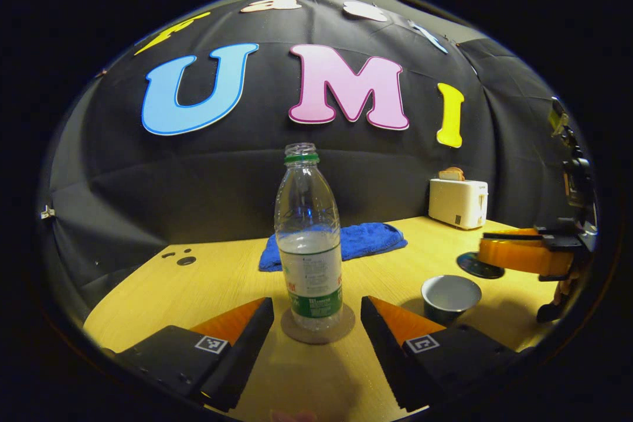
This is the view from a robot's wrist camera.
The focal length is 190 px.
Query: Does a 0.1 metres opening suffice to grasp the bottle at (308,221) across its width? Yes or no?
Result: yes
Query: Find the distance between the blue towel at (370,238) and the camera. Tell me briefly.
Result: Roughly 0.418 metres.
Query: Camera distance of the round coaster at (313,337)? Tell me briefly.
Result: Roughly 0.155 metres.
